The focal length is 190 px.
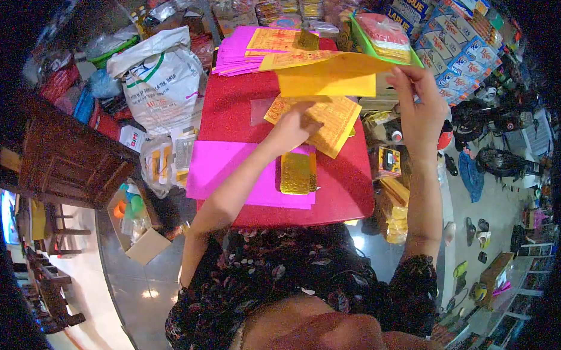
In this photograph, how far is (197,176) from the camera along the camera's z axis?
1.391ft

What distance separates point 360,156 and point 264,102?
0.284 metres

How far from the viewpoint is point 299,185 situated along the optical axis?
1.325 ft

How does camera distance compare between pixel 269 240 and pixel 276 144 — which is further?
pixel 276 144

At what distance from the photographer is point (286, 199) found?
0.393 meters

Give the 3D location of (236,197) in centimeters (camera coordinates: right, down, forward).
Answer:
(-8.2, 4.1, 33.9)

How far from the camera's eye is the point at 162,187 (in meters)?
0.842

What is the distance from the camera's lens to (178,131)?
0.844 metres

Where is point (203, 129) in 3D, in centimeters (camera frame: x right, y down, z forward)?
(-21.0, -12.4, 46.2)

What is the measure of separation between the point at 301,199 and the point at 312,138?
0.151m

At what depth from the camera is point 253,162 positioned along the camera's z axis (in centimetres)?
34.8

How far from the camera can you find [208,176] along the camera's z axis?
42.7cm

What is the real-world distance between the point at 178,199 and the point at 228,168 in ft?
2.073

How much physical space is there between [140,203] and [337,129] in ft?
3.589

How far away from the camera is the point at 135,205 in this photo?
0.852 m

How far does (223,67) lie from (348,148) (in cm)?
42.2

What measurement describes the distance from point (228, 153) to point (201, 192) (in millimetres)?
118

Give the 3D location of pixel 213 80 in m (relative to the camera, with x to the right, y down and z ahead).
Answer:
(-0.199, -0.285, 0.475)

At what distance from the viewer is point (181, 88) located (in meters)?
0.686
